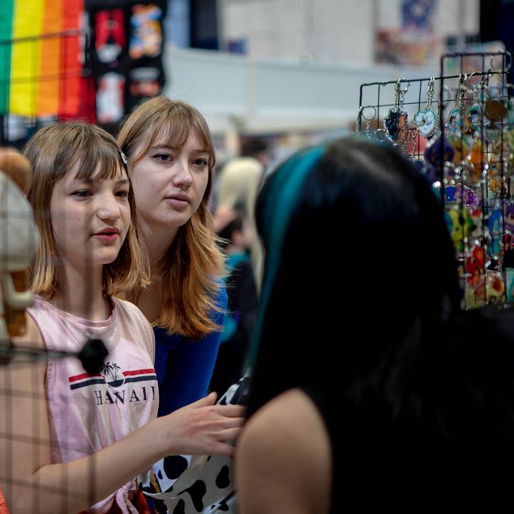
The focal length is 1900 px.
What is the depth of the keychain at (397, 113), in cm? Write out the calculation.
Edge pixels: (398, 79), (394, 143)
True span ≈ 8.2 cm
Span in pixels = √((398 - 394)² + (143 - 79)²) = 64 px
Depth = focal length · true span / span in pixels = 1900 · 8.2 / 64 = 243.4 cm
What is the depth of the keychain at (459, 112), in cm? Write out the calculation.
Edge pixels: (461, 74), (464, 134)
True span ≈ 7.5 cm
Span in pixels = √((464 - 461)² + (134 - 74)²) = 60 px
Depth = focal length · true span / span in pixels = 1900 · 7.5 / 60 = 237.5 cm
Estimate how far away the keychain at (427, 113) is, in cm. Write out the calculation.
Edge pixels: (430, 77), (430, 138)
True span ≈ 7.6 cm
Span in pixels = 138 - 77 = 61 px
Depth = focal length · true span / span in pixels = 1900 · 7.6 / 61 = 236.7 cm
